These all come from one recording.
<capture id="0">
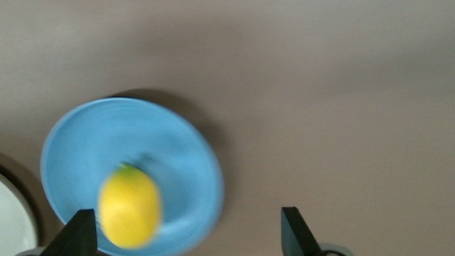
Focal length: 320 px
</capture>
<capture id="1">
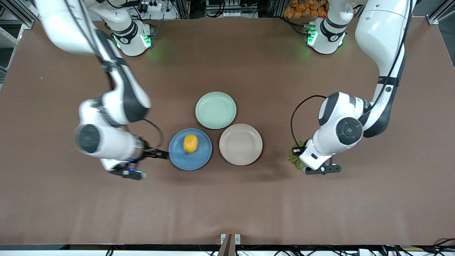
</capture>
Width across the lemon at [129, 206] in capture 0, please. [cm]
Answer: roughly 7.1 centimeters
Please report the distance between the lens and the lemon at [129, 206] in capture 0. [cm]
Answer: Close to 30.2 centimeters.
